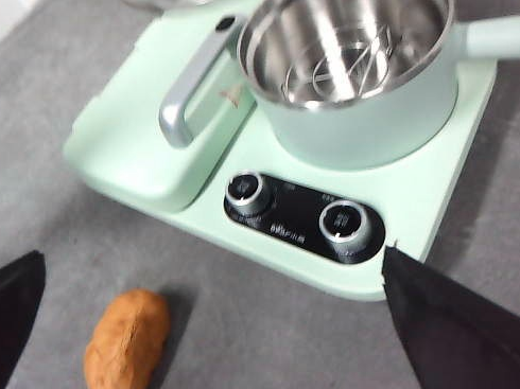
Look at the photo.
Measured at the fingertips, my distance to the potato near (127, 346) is 11.7 inches.
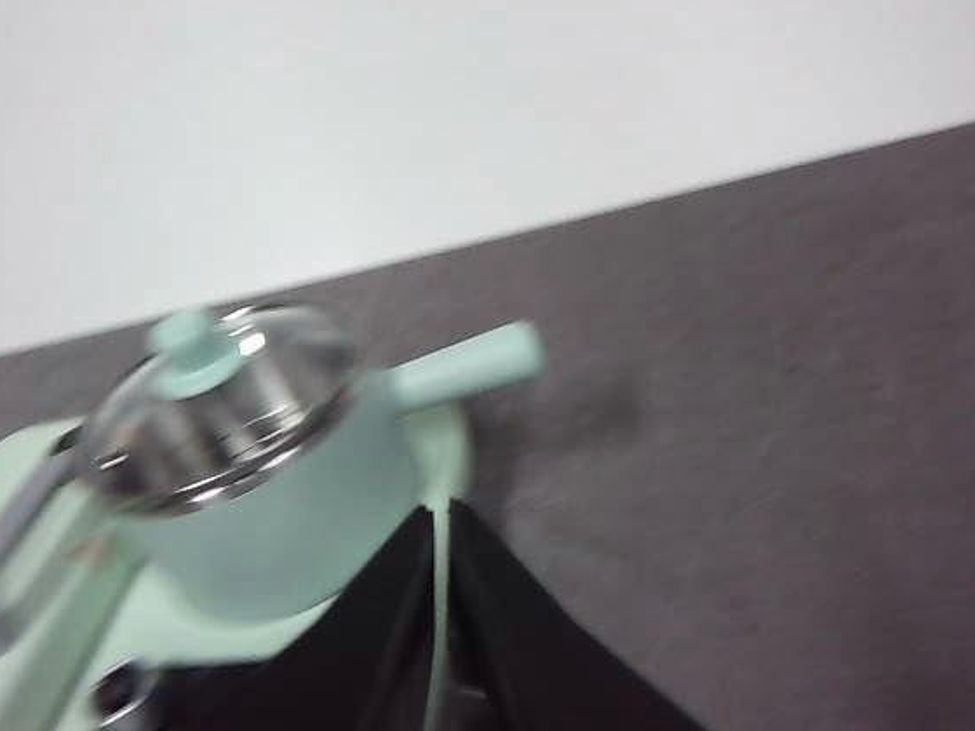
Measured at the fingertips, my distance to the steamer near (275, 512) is 9.6 inches.
